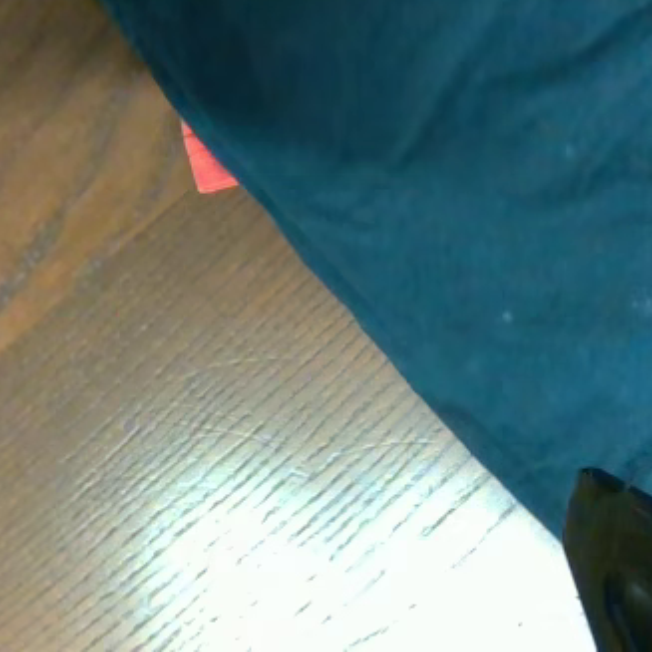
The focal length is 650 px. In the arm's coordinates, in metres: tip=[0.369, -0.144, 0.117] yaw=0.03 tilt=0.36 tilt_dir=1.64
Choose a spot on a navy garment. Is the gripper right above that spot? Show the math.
Navy garment: at (547, 124)
Spot straight below the gripper: (249, 367)
Gap right in the image ≈ 0.093 m
Gap up in the image ≈ 0.079 m
Image right, in the arm's axes = (cos(yaw), sin(yaw)) = (cos(0.03), sin(0.03)) = (1.000, 0.030)
Image up, in the arm's axes = (-sin(yaw), cos(yaw)) = (-0.030, 1.000)
Move = gap right × image right + gap up × image up = 0.093 × (1.000, 0.030) + 0.079 × (-0.030, 1.000) = (0.091, 0.082) m
Target = tip + move = (0.369, -0.144) + (0.091, 0.082) = (0.460, -0.062) m
Distance to move = √(0.091² + 0.082²) = 0.122 m
Lined up (within 0.02 m)? 0.122 ≥ 0.02, so no
